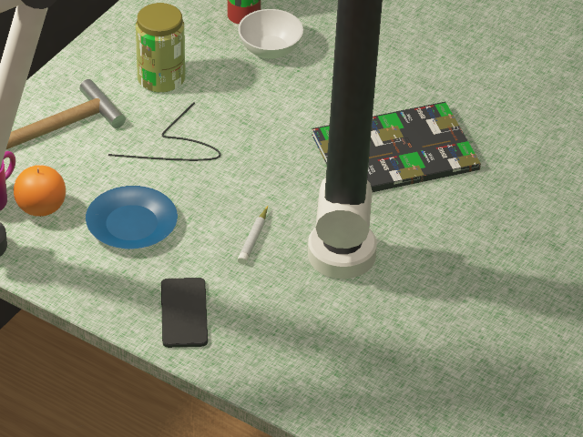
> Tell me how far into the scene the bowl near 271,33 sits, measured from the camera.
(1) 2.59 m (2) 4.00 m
(2) 4.00 m
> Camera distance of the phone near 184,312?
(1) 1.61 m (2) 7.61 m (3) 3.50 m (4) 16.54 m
(3) 3.50 m
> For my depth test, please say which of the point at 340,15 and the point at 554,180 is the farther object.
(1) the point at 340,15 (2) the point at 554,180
(2) the point at 554,180
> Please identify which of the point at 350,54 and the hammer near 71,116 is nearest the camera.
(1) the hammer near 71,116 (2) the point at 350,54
(2) the point at 350,54
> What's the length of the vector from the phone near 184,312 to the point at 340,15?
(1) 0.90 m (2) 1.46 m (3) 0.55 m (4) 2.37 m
(3) 0.55 m
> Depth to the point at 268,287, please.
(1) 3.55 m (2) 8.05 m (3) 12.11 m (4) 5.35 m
(1) 3.55 m
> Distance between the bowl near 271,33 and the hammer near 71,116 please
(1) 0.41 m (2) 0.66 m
(1) 0.41 m
